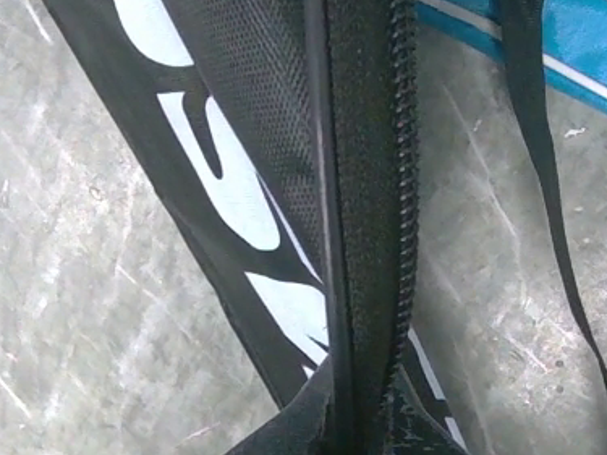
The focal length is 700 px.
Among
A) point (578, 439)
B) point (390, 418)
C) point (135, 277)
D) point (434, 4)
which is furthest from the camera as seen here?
point (135, 277)

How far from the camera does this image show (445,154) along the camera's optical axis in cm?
23.2

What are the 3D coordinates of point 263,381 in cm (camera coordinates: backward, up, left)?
(-26.3, -5.8, 1.5)

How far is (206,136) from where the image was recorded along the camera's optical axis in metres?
0.234

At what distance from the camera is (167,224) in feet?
0.853

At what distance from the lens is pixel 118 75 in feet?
0.813

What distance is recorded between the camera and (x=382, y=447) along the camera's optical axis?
8.9 centimetres

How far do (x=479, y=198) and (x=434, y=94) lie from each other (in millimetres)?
37

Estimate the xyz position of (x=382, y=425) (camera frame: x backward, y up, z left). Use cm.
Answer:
(-9.7, -2.8, -1.1)

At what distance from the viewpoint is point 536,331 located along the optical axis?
0.774ft

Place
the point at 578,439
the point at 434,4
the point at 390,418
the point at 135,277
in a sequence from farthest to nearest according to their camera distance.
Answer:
the point at 135,277 → the point at 578,439 → the point at 434,4 → the point at 390,418

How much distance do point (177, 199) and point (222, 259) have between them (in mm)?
26

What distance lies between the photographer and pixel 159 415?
0.275 m

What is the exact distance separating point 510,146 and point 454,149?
0.019 meters

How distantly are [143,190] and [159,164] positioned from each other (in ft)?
0.044

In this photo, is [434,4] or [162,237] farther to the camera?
[162,237]

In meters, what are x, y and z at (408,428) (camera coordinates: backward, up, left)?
(-0.095, -0.028, -0.015)

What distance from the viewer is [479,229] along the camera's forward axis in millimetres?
234

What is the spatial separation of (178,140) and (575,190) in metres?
0.133

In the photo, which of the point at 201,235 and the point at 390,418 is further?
the point at 201,235

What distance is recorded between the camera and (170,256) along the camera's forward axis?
0.262 m

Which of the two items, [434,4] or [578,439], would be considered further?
[578,439]

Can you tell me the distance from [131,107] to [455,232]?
4.64 inches
